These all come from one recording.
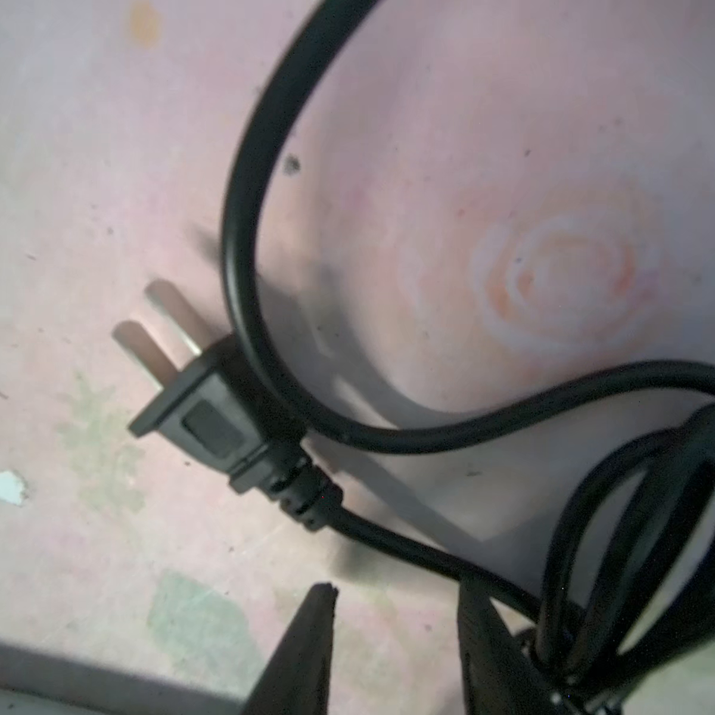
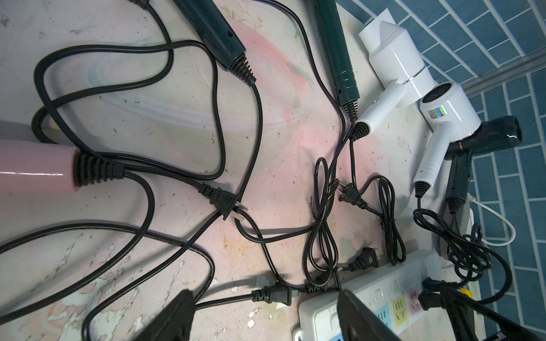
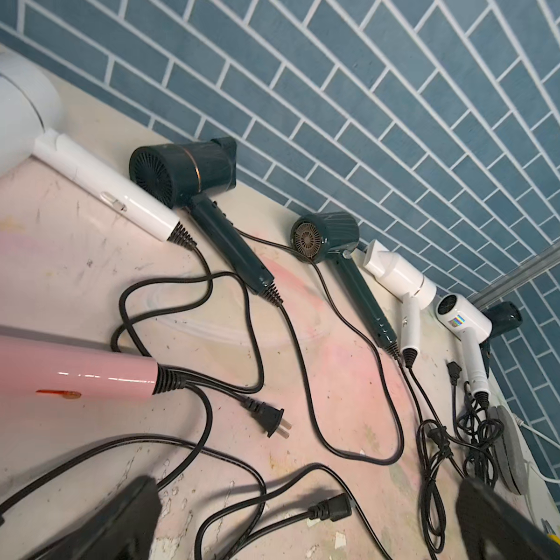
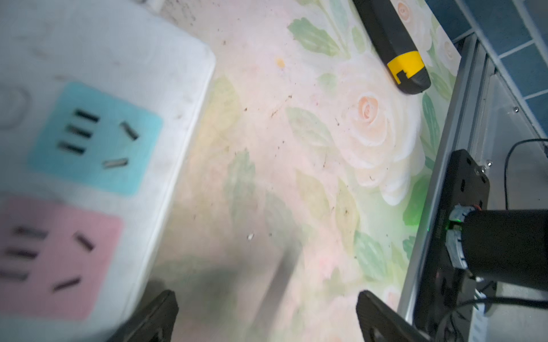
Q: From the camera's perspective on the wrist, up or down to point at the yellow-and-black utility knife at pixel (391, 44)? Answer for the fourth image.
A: In the camera picture, the vertical way to aim at the yellow-and-black utility knife at pixel (391, 44) is up.
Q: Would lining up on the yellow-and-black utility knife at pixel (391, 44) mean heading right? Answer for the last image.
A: Yes
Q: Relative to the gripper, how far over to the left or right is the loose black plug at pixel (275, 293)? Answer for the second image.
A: The lateral shift required before the jaws line up with the loose black plug at pixel (275, 293) is 0.9 centimetres right.
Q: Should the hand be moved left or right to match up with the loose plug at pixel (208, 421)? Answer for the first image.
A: Horizontally, the loose plug at pixel (208, 421) is offset from the gripper to the left.
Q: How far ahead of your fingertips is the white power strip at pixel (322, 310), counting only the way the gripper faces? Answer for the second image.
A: The axial distance from the jaws to the white power strip at pixel (322, 310) is 6.7 centimetres.
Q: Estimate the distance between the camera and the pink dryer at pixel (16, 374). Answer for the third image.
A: The pink dryer at pixel (16, 374) lies at roughly 19.1 centimetres from the camera.
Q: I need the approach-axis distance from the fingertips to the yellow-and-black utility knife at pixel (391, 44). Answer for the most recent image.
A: The forward offset of the yellow-and-black utility knife at pixel (391, 44) from the gripper's fingertips along the gripper's axis is 16.1 centimetres.
